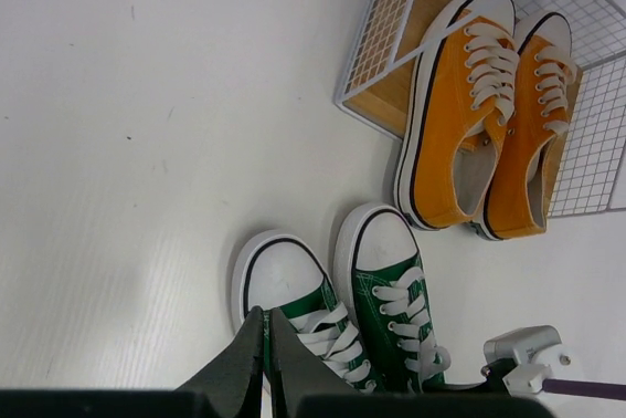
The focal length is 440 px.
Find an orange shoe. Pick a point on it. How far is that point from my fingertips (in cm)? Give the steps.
Where the fingertips would meet: at (265, 320), depth ≈ 14.9 cm
Orange shoe: at (462, 100), depth ≈ 37.9 cm
Forward = object depth − fingertip depth = 37.9 − 14.9 = 23.0 cm
Right of the fingertips ≈ 16.8 cm
Down from the fingertips ≈ -16.5 cm
Distance = √(forward² + right² + down²) = √(23.0² + 16.8² + (-16.5)²) = 32.9 cm
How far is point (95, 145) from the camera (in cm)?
32.8
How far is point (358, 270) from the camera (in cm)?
37.7
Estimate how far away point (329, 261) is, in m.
0.406
